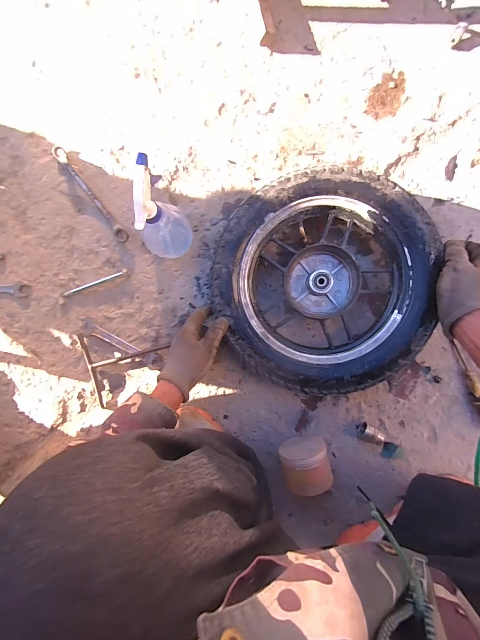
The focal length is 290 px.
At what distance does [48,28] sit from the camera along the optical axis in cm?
54.3

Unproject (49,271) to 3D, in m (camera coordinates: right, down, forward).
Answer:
(-0.379, -0.097, 0.567)

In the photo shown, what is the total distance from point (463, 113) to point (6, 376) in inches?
39.17

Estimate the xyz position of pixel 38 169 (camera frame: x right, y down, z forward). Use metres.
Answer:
(-0.397, -0.296, 0.561)

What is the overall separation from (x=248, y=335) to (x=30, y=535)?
37.1cm

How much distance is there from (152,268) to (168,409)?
27.7 cm

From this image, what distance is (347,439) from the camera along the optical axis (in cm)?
54.2

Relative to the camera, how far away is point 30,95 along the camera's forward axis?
0.550m

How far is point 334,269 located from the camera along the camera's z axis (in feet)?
1.635

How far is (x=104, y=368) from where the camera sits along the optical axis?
22.21 inches

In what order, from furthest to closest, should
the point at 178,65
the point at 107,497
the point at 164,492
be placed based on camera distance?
1. the point at 178,65
2. the point at 164,492
3. the point at 107,497

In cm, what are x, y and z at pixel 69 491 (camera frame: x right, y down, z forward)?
(-9.1, 9.2, 15.2)

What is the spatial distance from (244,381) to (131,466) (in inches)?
15.01

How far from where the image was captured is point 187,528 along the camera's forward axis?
0.569ft

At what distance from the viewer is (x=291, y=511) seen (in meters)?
0.544

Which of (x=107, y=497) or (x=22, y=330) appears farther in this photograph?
(x=22, y=330)

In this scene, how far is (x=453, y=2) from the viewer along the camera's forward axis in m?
0.494

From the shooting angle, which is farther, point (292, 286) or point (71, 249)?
point (71, 249)

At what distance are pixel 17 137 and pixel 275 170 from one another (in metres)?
0.519

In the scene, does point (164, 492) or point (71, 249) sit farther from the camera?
point (71, 249)

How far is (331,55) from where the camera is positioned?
0.514 meters

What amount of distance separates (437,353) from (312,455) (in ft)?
0.972

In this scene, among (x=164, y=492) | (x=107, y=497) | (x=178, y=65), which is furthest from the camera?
(x=178, y=65)
